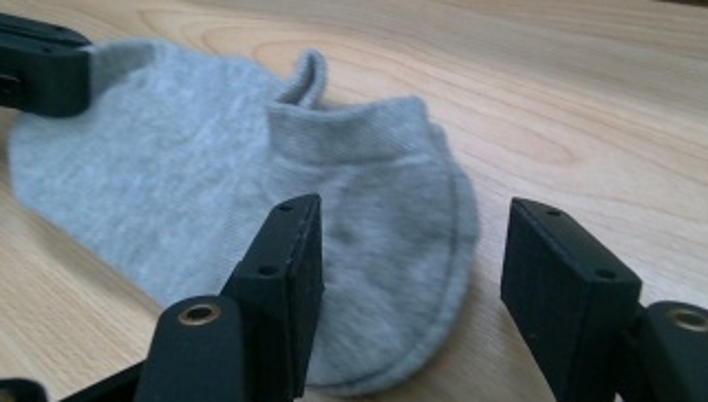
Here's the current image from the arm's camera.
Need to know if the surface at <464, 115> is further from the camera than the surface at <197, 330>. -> Yes
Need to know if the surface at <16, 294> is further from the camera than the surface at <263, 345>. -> Yes
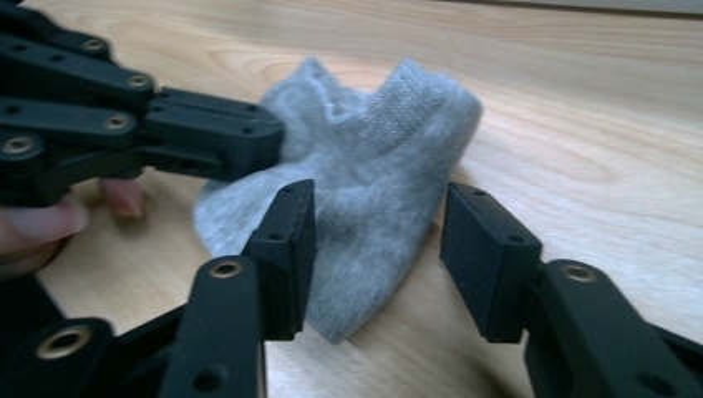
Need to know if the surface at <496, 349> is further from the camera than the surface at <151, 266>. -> No
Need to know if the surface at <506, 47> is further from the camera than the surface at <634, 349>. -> Yes
